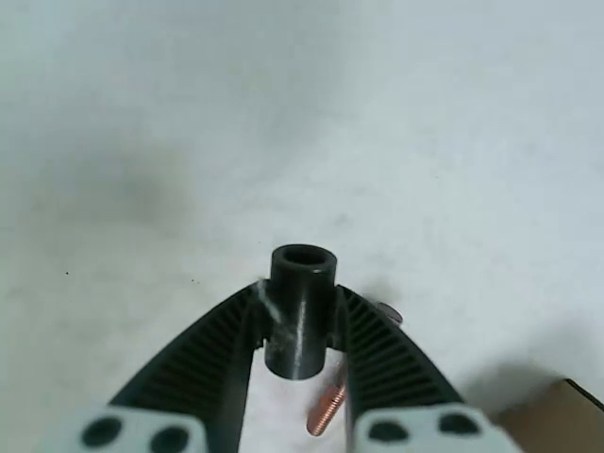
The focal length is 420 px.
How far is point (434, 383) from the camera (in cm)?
8.6
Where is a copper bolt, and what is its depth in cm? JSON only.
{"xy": [326, 411], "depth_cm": 19.5}
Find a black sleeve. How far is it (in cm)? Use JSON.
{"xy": [302, 284], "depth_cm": 11.7}
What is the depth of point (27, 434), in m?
0.20
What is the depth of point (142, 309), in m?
0.19
